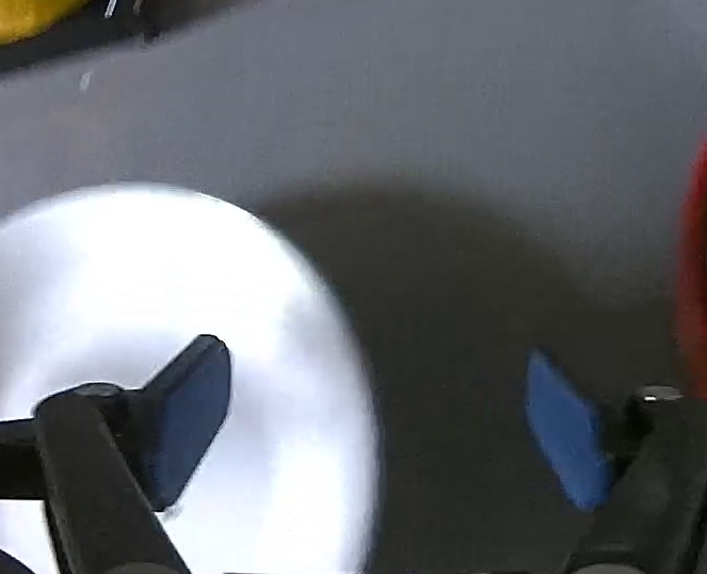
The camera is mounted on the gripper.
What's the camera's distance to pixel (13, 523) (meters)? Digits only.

0.247

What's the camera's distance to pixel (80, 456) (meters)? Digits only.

0.079

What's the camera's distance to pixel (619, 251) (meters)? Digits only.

0.276

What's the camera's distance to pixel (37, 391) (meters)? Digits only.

0.292

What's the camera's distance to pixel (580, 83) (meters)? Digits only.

0.310

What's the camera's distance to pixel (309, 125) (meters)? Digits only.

0.331

